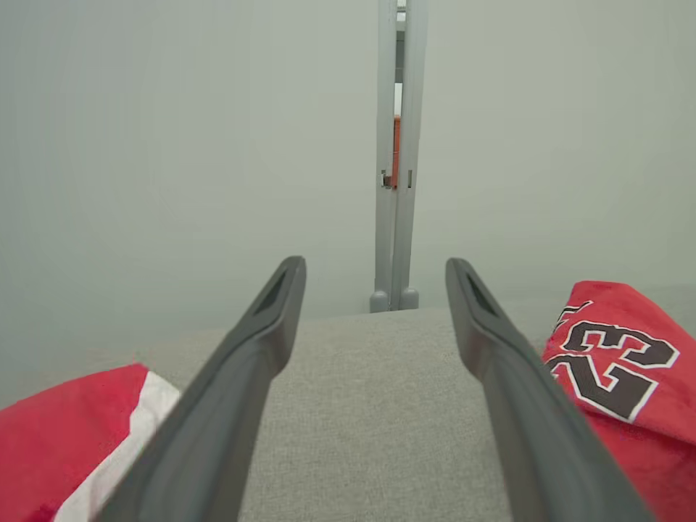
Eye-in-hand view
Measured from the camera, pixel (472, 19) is 58 cm away.
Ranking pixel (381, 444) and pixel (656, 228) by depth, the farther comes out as pixel (656, 228).
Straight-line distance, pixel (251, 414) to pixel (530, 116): 75 cm.
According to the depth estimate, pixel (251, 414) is 7 cm from the camera.
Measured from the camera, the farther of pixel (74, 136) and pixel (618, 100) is pixel (618, 100).
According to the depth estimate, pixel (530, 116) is 65 cm from the camera.
